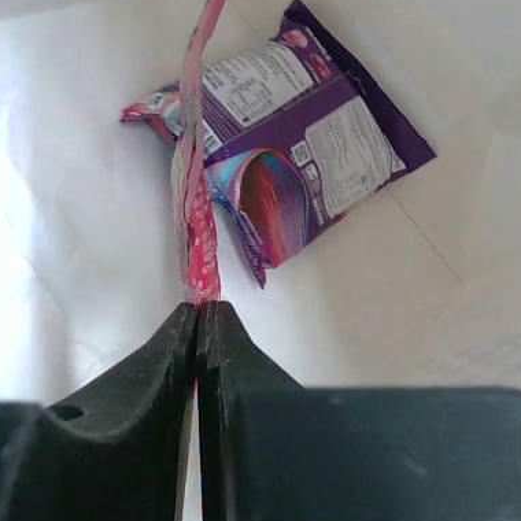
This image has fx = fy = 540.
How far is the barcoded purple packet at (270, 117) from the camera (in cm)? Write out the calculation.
Physical size ≈ 11.7 cm
Endpoints: (226, 59), (344, 214)
Size in pixels = √((344 − 226)² + (214 − 59)²) = 195 px
Depth = focal length × physical size / size in pixels = 540 × 11.7 / 195 = 32.4 cm
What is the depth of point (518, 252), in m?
0.341
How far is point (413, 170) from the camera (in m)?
0.357
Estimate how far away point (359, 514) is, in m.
0.030
